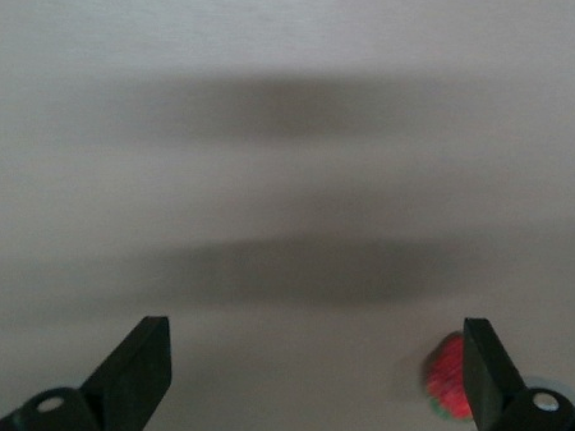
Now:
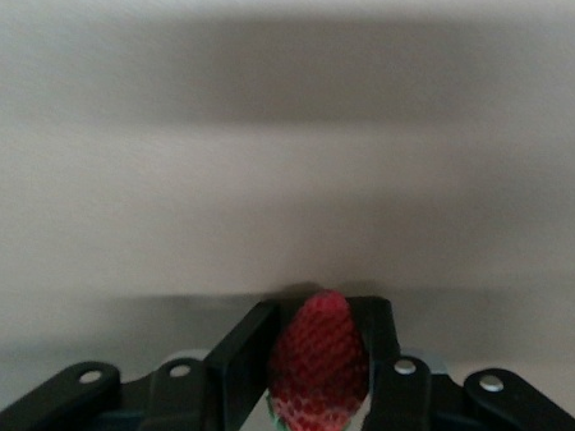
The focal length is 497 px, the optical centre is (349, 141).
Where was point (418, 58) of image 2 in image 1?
[502, 199]
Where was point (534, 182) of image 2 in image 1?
[564, 261]
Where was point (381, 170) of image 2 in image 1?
[481, 260]
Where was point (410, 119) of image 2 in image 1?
[497, 231]
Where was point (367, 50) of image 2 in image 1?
[476, 196]
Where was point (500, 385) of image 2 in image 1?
on the gripper
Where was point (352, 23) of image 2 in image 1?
[468, 183]
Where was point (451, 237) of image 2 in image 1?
[519, 295]
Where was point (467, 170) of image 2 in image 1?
[527, 257]
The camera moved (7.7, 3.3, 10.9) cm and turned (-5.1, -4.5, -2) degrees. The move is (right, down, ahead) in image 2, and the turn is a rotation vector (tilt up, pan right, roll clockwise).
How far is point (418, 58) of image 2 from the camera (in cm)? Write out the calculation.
Same point in image 1: (502, 199)
Lens distortion: small
Corrected for the turn = (502, 199) rotated by (5.1, 4.5, 2) degrees = (543, 162)
Shift in x = 543 - 418 = 125 px
Pixels from centre = 543 - 349 = 194 px
Depth = (focal length × move right - pixels from centre × move ahead) / shift = (497 × 7.7 - 194 × 10.9) / 125 = (3826.9 - 2114.6) / 125 = 1712.3 / 125 = 13.7 cm
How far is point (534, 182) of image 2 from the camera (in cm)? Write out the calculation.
Same point in image 1: (564, 261)
Lens distortion: small
Corrected for the turn = (564, 261) rotated by (5.1, 4.5, 2) degrees = (604, 227)
Shift in x = 604 - 534 = 70 px
Pixels from centre = 604 - 349 = 255 px
Depth = (focal length × move right - pixels from centre × move ahead) / shift = (497 × 7.7 - 255 × 10.9) / 70 = (3826.9 - 2779.5) / 70 = 1047.4 / 70 = 15.0 cm
